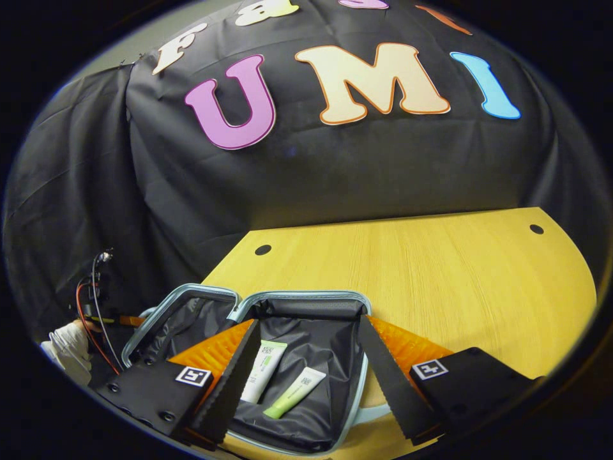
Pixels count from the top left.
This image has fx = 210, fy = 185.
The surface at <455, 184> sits 492 millimeters from the camera.
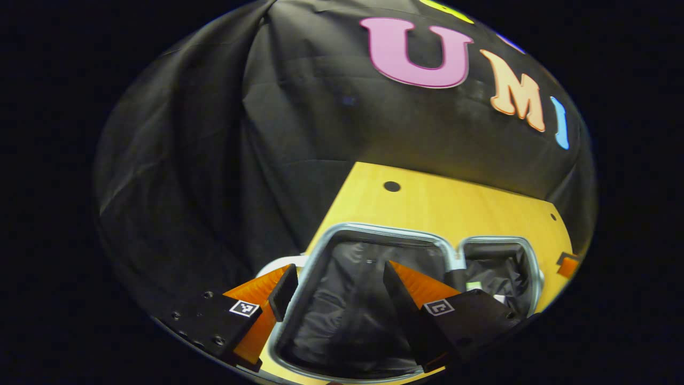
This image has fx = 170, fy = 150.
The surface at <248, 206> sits 615 millimeters from the camera.
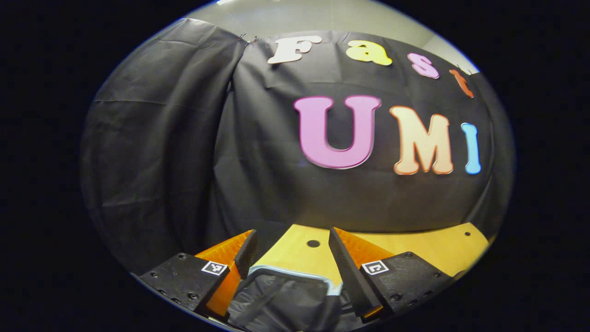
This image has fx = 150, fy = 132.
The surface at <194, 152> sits 567 millimeters from the camera.
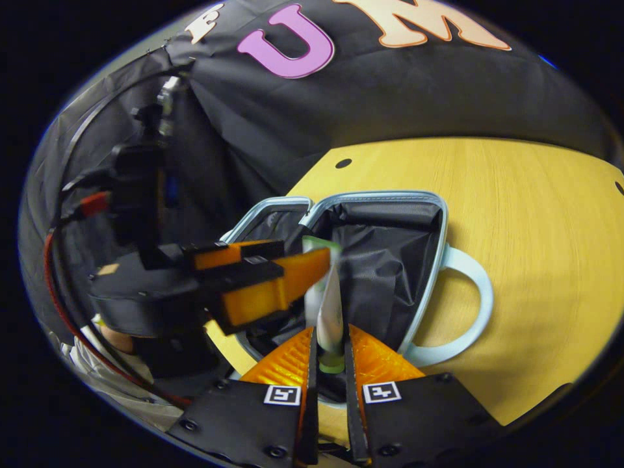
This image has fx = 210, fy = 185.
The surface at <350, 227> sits 398 millimeters from the camera.
